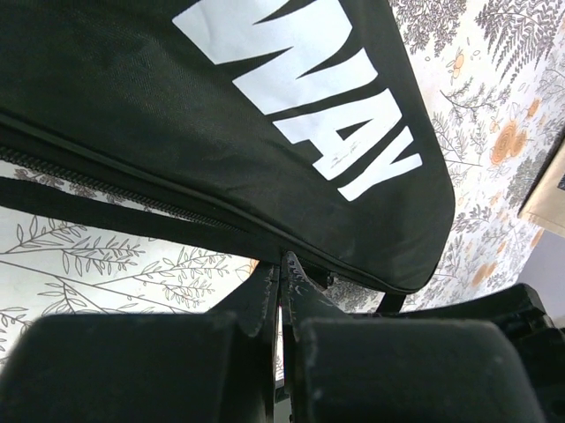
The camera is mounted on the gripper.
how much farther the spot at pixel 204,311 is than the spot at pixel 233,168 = 5.5 cm
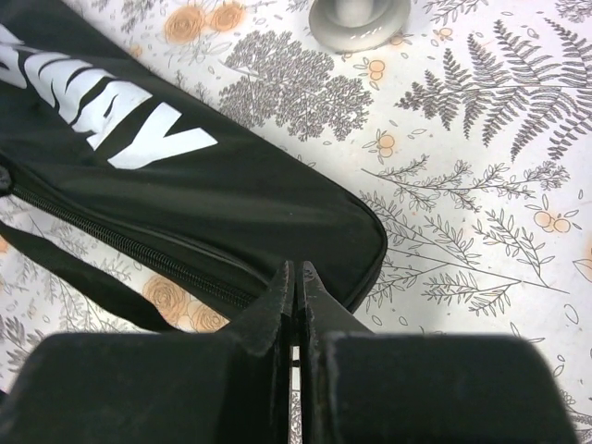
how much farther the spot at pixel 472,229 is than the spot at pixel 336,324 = 13.4 cm
